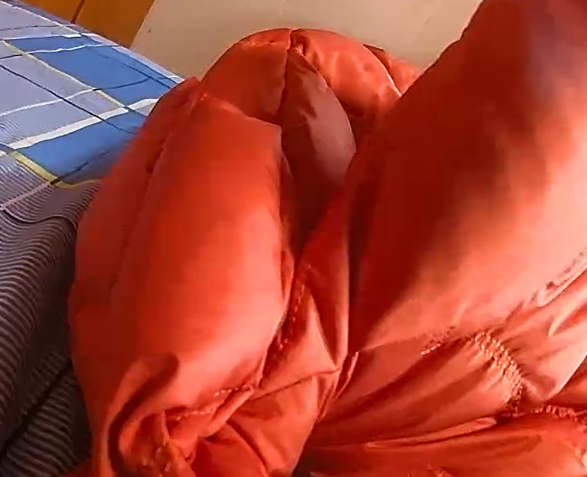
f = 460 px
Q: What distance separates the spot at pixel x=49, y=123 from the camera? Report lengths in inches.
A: It's roughly 11.0 in from the lens.
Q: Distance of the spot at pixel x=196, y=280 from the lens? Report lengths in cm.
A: Around 8.4 cm.
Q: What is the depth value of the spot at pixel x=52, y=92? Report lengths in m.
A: That's 0.321 m.
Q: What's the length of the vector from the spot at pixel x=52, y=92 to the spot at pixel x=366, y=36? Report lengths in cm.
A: I'd say 124.8 cm.
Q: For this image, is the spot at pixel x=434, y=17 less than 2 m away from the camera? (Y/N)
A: Y
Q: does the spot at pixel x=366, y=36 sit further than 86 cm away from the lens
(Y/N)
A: Y
